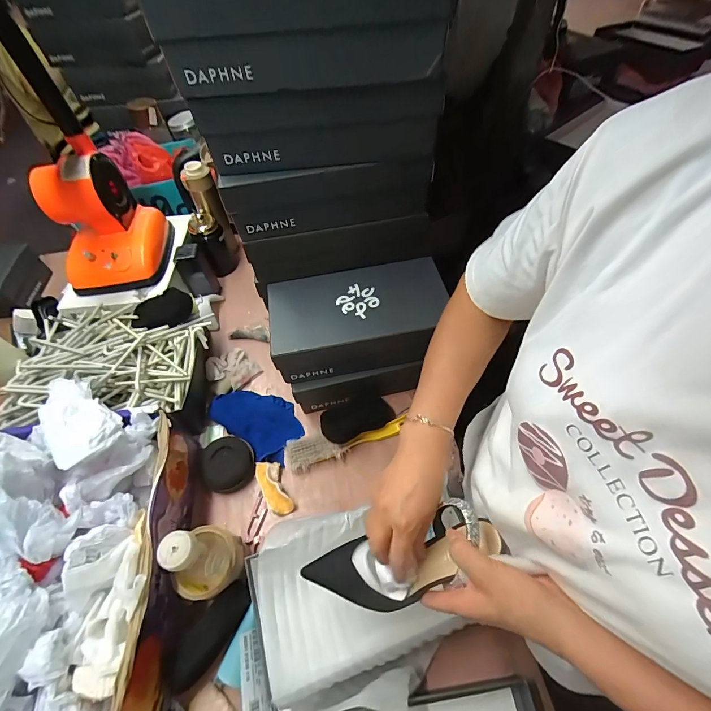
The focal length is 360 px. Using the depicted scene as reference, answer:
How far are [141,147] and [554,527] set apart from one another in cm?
110.7

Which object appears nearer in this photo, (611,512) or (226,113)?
(611,512)

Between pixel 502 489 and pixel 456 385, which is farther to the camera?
pixel 456 385

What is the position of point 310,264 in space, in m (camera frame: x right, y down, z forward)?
(-0.076, -0.155, 0.609)

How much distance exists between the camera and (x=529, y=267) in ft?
0.984

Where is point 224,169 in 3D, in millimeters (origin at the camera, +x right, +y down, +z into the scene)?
(-174, -247, 476)

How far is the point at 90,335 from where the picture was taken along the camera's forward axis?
2.135 ft

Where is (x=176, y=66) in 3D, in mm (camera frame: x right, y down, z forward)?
(-184, -295, 368)

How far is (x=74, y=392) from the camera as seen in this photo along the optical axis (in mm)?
535

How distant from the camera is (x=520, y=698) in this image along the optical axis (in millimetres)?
448

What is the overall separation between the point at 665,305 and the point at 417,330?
36.6 cm

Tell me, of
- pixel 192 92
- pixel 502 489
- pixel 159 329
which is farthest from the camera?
pixel 159 329

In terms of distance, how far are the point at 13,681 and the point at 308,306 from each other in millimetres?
542

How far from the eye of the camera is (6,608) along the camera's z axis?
14.82 inches

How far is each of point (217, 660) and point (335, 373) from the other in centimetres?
43.0

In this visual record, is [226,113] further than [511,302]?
Yes

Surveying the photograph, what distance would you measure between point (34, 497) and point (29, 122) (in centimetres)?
153.3

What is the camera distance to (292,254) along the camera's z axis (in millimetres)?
585

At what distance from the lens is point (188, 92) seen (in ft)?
1.288

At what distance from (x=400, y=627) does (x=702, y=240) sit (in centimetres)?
46.8

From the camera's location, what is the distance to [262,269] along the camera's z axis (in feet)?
1.961

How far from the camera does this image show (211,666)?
475mm

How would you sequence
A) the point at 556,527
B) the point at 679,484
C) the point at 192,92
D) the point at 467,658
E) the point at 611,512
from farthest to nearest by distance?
1. the point at 467,658
2. the point at 192,92
3. the point at 556,527
4. the point at 611,512
5. the point at 679,484
